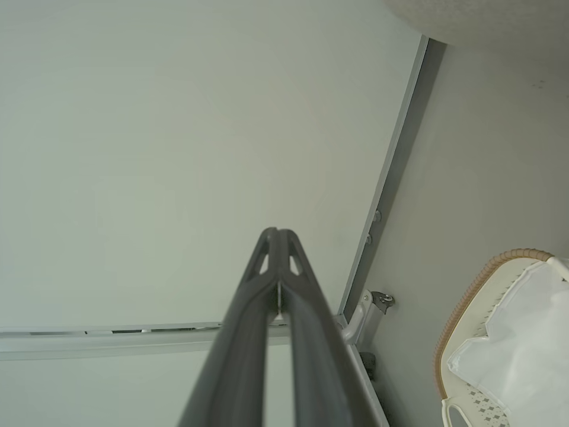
Could you estimate how far pixel column 513, row 314 is from the camera?
[A] 260 mm
[B] 420 mm
[C] 1098 mm
[D] 679 mm
[B] 420 mm
Could you estimate how far pixel column 368, row 180 is from the camera?
[A] 442 mm
[B] 784 mm
[B] 784 mm
Could you estimate how far pixel column 277, row 119 is from the camera?
[A] 1715 mm
[B] 1066 mm
[C] 411 mm
[D] 662 mm
[D] 662 mm
